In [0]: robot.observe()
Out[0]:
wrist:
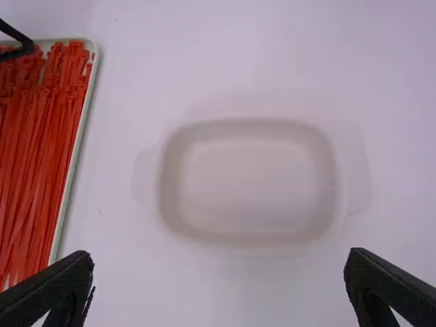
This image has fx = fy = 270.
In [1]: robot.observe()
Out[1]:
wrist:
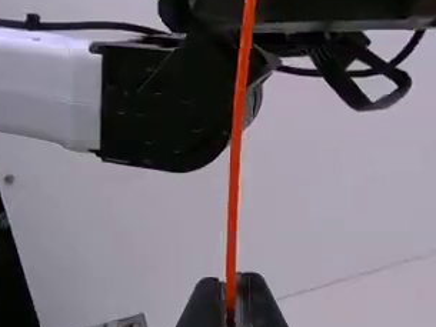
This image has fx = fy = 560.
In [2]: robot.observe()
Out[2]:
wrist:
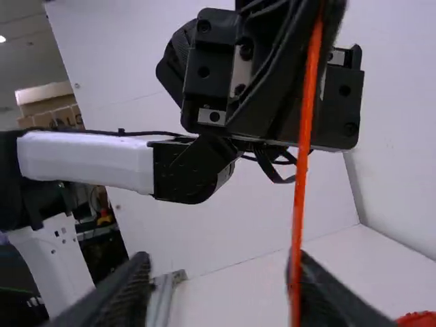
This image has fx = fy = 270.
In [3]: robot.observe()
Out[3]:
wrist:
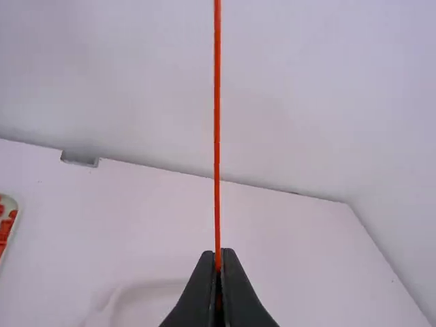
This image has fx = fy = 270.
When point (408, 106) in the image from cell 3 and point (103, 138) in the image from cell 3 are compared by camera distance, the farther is point (408, 106) in the image from cell 3.
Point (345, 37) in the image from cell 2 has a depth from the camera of 75 centimeters.
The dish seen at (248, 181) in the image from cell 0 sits 31 centimeters from the camera.
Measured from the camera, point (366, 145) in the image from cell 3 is 73 centimeters away.
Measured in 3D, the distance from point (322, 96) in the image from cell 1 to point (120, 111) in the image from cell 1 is 64 centimeters.
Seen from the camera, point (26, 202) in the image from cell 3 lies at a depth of 40 centimeters.
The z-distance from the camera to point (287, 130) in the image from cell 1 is 86 centimeters.
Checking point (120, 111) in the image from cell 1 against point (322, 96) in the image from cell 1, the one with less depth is point (120, 111) in the image from cell 1.
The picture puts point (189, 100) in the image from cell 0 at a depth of 35 centimeters.
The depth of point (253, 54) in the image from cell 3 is 49 centimeters.
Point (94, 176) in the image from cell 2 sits 28 centimeters from the camera.
